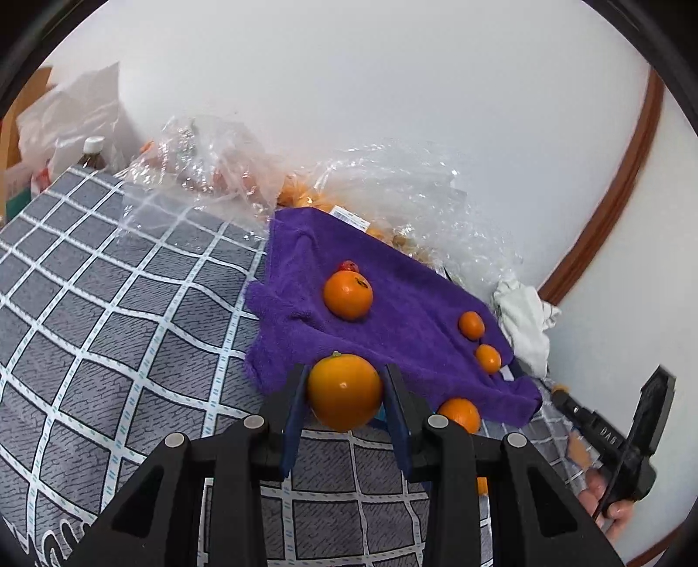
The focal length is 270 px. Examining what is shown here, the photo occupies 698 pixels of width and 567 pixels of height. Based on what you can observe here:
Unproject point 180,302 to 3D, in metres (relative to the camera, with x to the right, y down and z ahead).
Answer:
(-0.107, 0.000, 0.151)

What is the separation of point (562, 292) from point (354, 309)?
0.738 meters

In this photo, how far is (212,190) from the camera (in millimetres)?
233

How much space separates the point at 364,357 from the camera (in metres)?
0.160

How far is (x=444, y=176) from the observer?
1.427 ft

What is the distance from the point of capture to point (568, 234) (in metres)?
0.542

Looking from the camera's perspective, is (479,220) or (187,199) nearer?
(187,199)

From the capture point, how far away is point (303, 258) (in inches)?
8.39

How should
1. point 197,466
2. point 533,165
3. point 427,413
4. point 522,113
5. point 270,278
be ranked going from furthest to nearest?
point 533,165, point 522,113, point 270,278, point 427,413, point 197,466

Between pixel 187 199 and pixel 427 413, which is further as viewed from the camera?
pixel 187 199

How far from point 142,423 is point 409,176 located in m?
0.472

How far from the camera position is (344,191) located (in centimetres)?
38.7

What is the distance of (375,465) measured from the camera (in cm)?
14.6

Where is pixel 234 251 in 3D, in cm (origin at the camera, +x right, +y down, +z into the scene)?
(-9.8, -4.6, 22.2)

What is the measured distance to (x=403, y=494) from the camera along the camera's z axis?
0.136 m

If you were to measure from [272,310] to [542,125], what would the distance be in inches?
25.53

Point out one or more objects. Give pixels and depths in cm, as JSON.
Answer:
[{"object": "bright orange", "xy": [345, 391], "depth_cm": 9.9}]

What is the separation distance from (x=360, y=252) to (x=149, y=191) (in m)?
0.253
